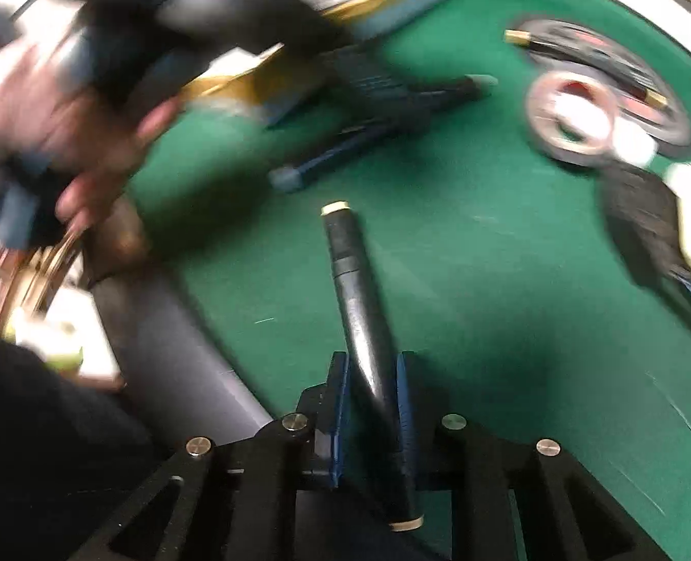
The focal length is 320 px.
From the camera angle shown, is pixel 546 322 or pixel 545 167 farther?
pixel 545 167

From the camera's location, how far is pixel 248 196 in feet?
0.583

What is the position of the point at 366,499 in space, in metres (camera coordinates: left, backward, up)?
(-0.007, -0.115, -0.097)

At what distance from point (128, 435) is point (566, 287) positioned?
0.263m

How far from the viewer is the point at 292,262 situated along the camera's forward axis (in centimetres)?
15.9

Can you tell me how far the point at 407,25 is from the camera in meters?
0.222

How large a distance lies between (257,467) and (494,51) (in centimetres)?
30.7

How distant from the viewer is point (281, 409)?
0.136 m

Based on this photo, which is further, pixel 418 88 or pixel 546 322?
pixel 418 88

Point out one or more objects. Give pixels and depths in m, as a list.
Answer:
- black cream-capped marker [361, 304]: 0.131 m

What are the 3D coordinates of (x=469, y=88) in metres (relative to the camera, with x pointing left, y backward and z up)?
(-0.078, -0.166, 0.126)

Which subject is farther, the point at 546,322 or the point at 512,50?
the point at 512,50

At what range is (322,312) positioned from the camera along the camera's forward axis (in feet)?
0.483

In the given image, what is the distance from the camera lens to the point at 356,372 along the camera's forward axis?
0.124 m

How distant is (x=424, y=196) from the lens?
6.17 inches

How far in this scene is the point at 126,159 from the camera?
0.289 feet

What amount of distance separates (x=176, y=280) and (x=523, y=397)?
19.5cm

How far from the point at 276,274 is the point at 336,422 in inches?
3.68
